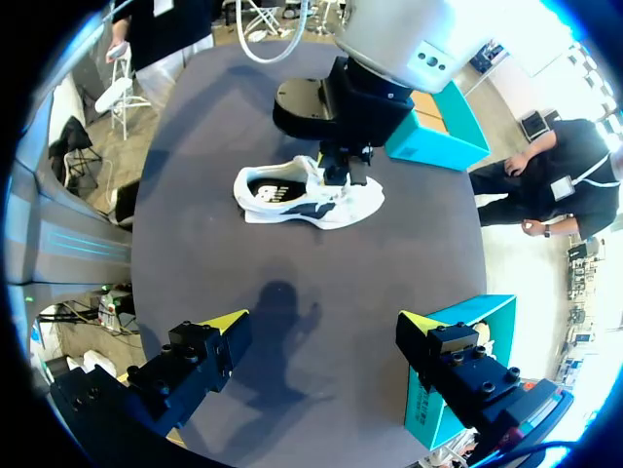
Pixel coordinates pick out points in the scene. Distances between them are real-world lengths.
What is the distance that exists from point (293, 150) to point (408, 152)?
28.2 cm

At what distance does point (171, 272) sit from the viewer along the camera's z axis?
337 millimetres

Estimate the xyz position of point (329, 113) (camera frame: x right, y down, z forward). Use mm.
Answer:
(4, -104, 147)

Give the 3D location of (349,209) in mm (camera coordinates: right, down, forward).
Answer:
(47, -57, 383)

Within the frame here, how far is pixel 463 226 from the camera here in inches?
20.02

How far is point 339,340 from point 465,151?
1.871 ft

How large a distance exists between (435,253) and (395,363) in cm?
28.9

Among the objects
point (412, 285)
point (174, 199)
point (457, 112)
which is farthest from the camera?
point (457, 112)

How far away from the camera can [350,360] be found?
386 millimetres

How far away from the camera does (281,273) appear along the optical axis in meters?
0.388

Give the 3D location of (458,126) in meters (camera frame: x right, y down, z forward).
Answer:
(0.451, -0.382, 0.504)

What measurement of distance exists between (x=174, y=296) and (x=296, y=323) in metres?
0.265

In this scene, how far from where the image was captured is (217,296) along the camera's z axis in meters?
0.353

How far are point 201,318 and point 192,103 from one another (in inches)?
22.28

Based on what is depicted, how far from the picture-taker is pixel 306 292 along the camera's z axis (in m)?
0.392

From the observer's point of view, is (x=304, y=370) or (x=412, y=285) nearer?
(x=304, y=370)

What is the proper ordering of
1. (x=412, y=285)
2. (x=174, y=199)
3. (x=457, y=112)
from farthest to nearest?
(x=457, y=112) > (x=412, y=285) > (x=174, y=199)

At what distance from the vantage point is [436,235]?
1.571 ft

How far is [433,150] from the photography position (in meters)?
0.435

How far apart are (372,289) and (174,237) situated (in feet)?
1.440

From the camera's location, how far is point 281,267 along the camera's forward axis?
1.279ft
